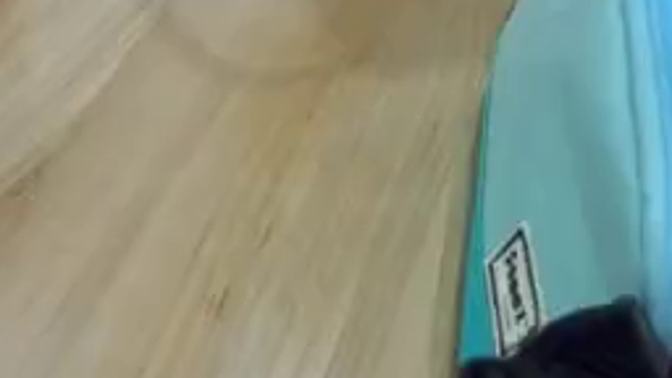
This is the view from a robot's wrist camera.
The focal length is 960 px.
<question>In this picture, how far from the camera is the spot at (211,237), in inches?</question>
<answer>The camera is 13.0 in from the spot at (211,237).</answer>
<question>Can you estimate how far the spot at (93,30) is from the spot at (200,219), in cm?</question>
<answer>The distance is about 11.0 cm.</answer>
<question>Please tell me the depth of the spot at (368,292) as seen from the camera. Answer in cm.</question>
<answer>Close to 31.4 cm.</answer>
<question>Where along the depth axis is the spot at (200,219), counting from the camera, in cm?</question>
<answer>Around 33.6 cm.</answer>
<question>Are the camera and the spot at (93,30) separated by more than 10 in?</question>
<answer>yep</answer>
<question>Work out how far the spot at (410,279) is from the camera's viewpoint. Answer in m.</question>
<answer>Around 0.316 m.</answer>
